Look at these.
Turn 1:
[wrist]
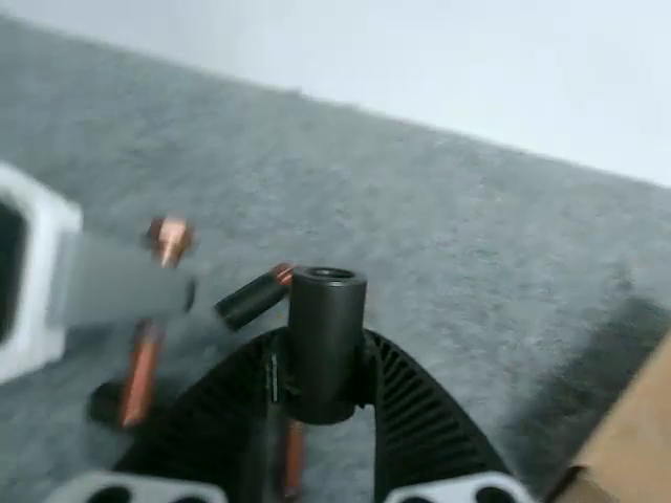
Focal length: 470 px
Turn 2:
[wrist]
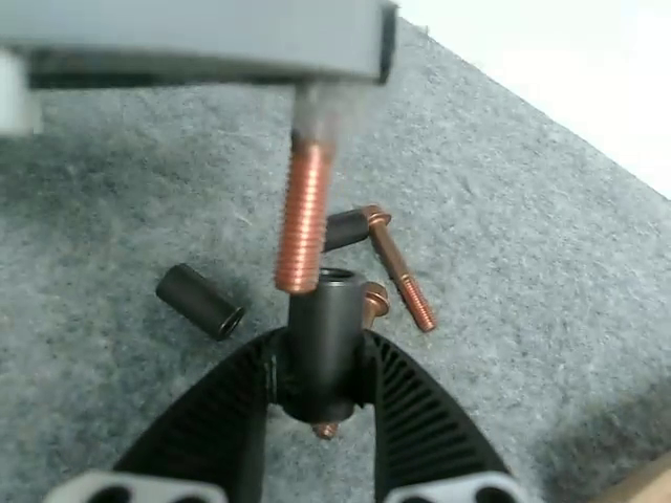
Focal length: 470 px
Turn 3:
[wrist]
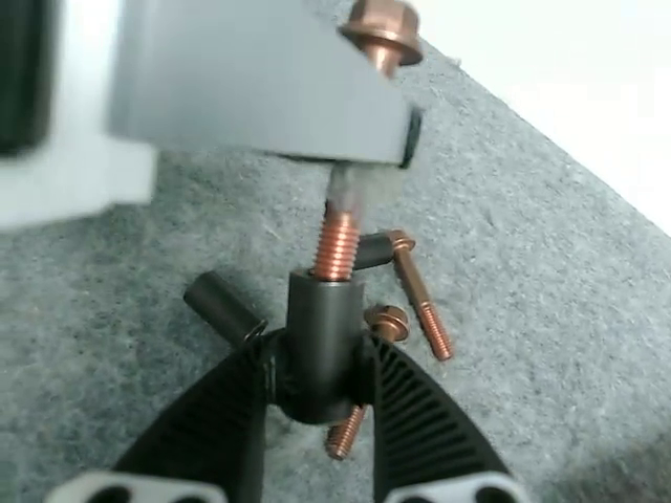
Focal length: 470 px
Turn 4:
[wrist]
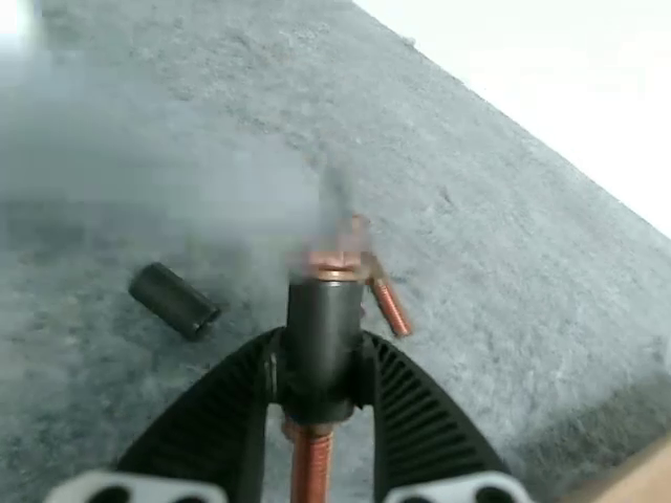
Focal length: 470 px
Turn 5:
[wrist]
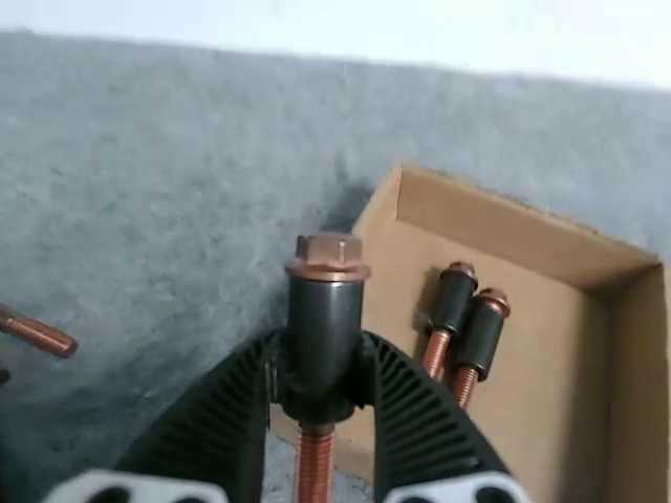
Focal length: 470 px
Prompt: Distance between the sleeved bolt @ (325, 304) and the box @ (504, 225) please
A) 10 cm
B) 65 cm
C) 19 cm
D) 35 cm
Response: C

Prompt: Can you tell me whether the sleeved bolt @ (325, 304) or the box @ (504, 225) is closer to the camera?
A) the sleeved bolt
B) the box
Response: A

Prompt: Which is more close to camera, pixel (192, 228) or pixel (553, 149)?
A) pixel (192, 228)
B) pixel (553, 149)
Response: A

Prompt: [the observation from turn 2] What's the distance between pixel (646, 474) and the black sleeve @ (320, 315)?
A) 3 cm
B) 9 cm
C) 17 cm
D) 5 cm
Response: C

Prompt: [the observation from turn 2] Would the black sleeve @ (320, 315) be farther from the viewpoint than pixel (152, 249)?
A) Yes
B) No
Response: B

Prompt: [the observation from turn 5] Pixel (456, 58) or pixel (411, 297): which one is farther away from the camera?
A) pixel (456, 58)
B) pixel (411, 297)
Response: A

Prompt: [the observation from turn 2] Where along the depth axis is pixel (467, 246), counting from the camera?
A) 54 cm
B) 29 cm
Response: B

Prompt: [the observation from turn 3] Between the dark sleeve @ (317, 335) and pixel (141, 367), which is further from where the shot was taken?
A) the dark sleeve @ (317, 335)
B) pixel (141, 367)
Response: B

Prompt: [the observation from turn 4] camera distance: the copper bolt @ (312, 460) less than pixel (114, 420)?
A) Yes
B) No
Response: A

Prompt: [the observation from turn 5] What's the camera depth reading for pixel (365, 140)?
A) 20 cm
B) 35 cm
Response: B

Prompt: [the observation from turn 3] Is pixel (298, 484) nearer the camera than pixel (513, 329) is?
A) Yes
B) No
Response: A

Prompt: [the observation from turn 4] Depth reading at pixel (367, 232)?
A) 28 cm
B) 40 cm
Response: A

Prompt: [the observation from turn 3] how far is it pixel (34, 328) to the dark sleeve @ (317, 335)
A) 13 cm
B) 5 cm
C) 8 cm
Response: A

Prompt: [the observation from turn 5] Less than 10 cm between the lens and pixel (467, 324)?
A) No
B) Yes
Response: A

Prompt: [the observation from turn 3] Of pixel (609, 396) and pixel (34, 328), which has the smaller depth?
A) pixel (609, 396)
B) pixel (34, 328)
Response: B

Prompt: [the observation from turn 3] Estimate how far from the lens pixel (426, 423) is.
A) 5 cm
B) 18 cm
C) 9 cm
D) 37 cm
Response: C

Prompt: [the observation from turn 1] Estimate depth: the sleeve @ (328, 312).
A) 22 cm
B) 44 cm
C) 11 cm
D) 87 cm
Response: C

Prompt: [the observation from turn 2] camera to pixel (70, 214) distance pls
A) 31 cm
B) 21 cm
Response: B

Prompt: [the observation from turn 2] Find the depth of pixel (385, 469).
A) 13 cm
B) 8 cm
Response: B

